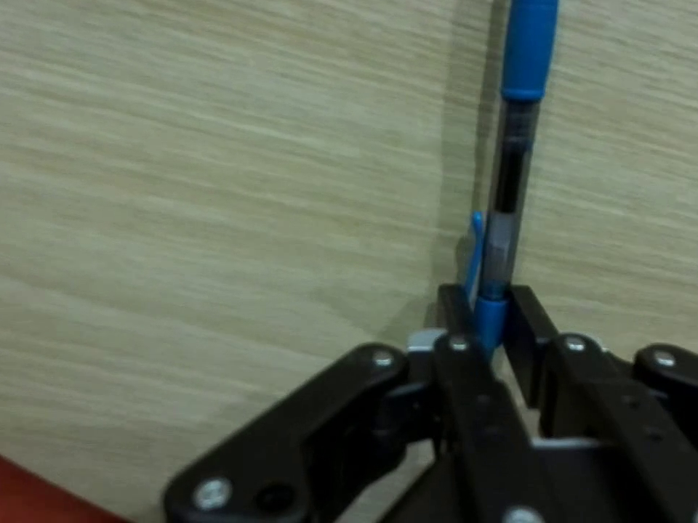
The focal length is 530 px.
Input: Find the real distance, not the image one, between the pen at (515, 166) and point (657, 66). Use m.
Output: 0.049 m.
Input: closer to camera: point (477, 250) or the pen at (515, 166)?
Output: The pen at (515, 166).
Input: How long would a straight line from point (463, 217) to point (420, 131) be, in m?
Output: 0.031 m.
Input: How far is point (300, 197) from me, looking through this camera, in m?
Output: 0.163 m.
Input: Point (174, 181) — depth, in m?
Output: 0.162 m.
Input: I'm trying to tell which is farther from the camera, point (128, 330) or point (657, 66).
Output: Point (128, 330).
